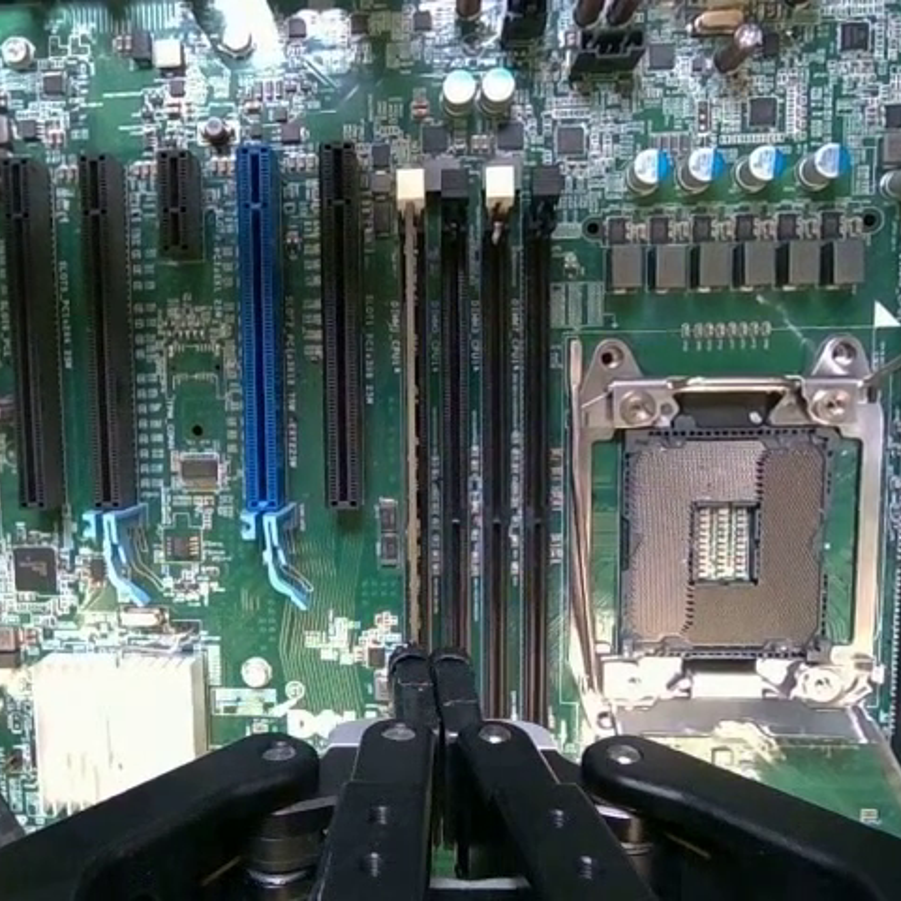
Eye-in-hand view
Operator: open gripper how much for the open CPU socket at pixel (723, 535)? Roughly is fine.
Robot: 0.05 metres
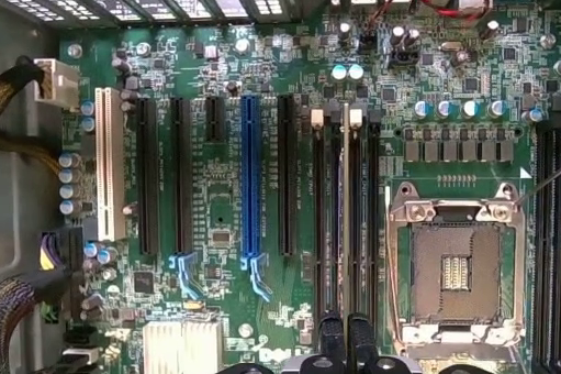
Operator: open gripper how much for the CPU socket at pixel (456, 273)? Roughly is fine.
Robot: 0.08 metres
